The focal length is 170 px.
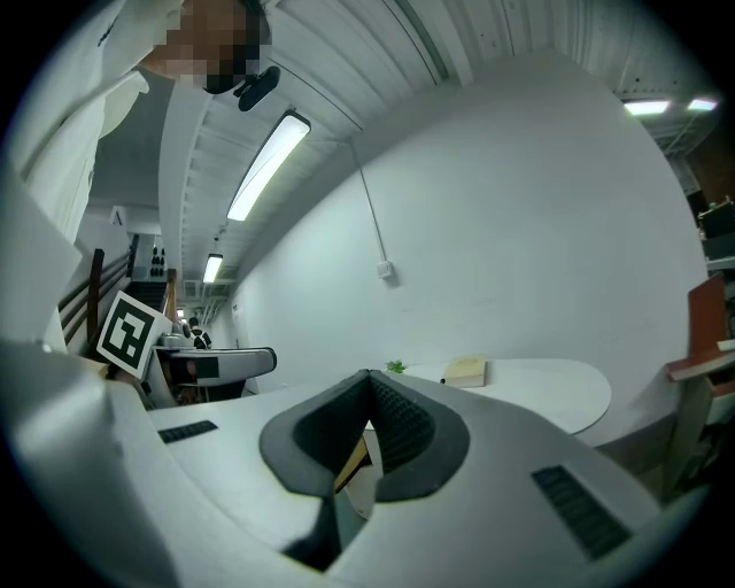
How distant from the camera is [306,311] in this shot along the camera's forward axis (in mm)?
1645

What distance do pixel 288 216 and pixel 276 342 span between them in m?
1.656

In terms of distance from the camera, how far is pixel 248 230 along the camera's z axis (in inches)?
93.27

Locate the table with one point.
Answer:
(552, 391)

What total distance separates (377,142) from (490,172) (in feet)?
2.993

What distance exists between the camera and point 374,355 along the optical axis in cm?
114.9

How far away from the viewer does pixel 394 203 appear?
106.0 cm

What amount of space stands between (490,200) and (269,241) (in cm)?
261.7

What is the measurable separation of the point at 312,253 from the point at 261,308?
1585 mm

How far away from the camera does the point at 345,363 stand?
4.347ft

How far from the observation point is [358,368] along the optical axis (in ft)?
4.056

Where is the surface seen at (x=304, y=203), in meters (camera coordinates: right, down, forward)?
(-0.716, -0.941, 1.712)

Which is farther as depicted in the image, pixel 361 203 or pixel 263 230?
pixel 263 230

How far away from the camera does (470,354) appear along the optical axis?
79.2 centimetres

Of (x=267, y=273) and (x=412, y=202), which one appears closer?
(x=412, y=202)

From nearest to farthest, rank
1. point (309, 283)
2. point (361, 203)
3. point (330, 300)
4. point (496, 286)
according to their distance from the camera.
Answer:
point (496, 286), point (361, 203), point (330, 300), point (309, 283)

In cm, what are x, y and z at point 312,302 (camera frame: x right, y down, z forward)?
(-54.0, 11.9, 157.6)

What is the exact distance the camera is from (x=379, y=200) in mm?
1128
